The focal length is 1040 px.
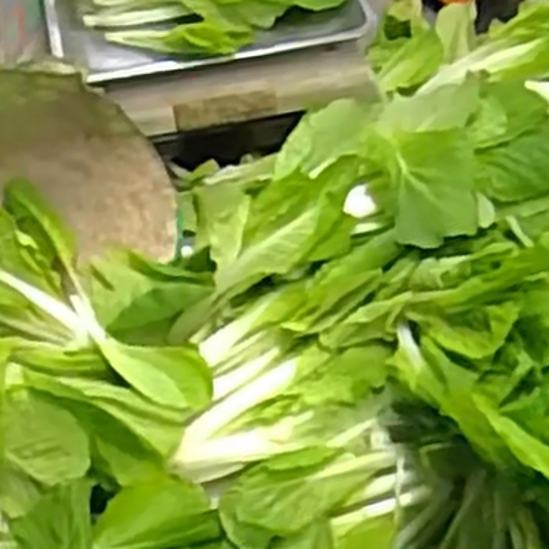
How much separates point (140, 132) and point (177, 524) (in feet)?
1.059

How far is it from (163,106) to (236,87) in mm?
63

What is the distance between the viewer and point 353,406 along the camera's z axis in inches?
25.20

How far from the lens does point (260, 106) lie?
0.800 metres

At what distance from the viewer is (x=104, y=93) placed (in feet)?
2.446

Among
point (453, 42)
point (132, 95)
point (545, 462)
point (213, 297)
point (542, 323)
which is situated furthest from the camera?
point (453, 42)

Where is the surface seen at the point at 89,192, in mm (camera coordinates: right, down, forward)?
(-141, -63, 795)

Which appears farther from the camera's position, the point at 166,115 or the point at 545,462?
the point at 166,115

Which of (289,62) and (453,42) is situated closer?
(289,62)

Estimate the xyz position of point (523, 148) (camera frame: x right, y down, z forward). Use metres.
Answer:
(0.161, -0.082, 0.669)

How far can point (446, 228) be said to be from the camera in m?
0.636

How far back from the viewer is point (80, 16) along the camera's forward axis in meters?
0.814

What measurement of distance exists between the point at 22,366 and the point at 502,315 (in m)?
0.330

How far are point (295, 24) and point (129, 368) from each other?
0.299m

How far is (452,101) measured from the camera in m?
0.743

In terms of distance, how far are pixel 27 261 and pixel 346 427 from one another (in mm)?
236

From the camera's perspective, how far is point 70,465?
60.7 cm

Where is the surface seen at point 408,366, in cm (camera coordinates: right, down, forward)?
(7.2, 5.0, 57.0)

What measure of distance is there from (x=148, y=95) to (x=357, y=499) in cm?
35.9

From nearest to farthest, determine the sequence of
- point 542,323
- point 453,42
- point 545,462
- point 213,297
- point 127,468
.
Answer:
1. point 545,462
2. point 542,323
3. point 127,468
4. point 213,297
5. point 453,42

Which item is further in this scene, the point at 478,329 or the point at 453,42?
the point at 453,42

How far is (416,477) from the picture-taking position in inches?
22.97

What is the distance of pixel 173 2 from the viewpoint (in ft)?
2.617
